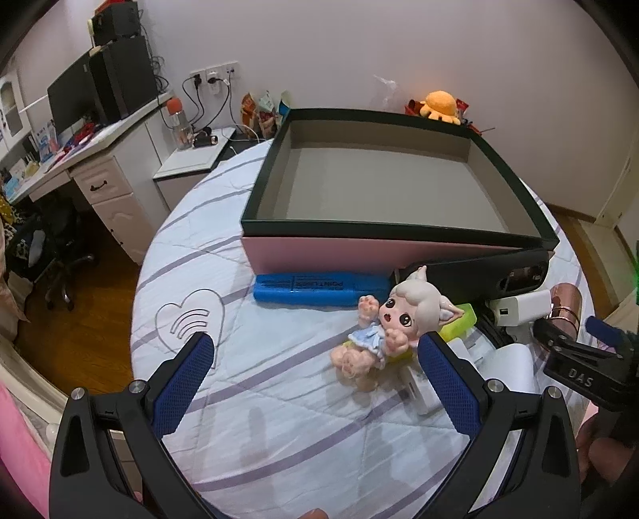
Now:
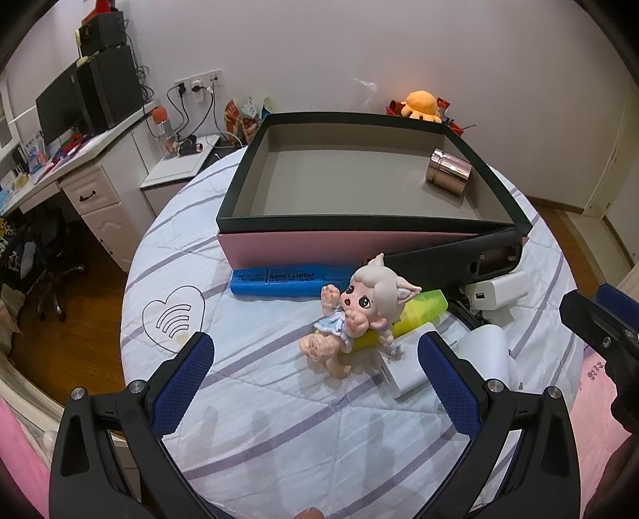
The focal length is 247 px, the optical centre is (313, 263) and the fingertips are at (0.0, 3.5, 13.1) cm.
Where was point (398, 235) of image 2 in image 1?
[431, 246]
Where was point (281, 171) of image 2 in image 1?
[304, 169]
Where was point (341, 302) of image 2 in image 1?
[379, 315]
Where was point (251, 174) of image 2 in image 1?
[275, 173]
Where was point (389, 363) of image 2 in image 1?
[419, 381]
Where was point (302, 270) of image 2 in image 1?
[330, 278]
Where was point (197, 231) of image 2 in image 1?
[216, 230]
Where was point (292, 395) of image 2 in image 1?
[318, 410]
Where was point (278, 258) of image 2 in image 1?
[305, 264]
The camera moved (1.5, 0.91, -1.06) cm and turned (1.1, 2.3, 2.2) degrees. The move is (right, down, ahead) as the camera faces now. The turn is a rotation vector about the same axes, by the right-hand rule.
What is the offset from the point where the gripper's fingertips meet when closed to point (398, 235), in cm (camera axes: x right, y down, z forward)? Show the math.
Same point in image 1: (431, 246)
Lens distortion: too large to triangulate
Depth by eye ~ 17.4 cm
Right of the camera ~ 6.3 cm
Down from the camera ~ -2.0 cm
Offset = (right, down, depth) - fingertips = (6.3, -2.0, 17.4) - (0.0, 3.5, 13.1) = (6.3, -5.5, 4.3) cm
Between the fingers? no
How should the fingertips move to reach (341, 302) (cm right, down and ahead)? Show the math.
Same point in image 1: (379, 315)
Lens distortion: small
Corrected for the turn = (379, 315) rotated by (-1.1, -2.3, -2.2) degrees = (371, 317)
Disparity in x = 371 - 341 = 30 px
Pixels from centre = 371 - 313 = 58 px
Depth = (focal length * move right - pixels from centre * move ahead) / disparity = (247 * 1.5 - 58 * (-1.06)) / 30 = (370.5 - (-61.48)) / 30 = 431.98 / 30 = 14.4 cm
Right of the camera = (x - centre x) * depth / focal length = (341 - 313) * 14.4 / 247 = 1.6 cm
Down from the camera = (y - centre y) * depth / focal length = (302 - 263) * 14.4 / 247 = 2.3 cm
Offset = (right, down, depth) - fingertips = (1.6, 2.3, 14.4) - (0.0, 3.5, 13.1) = (1.6, -1.2, 1.3) cm
Between the fingers? no
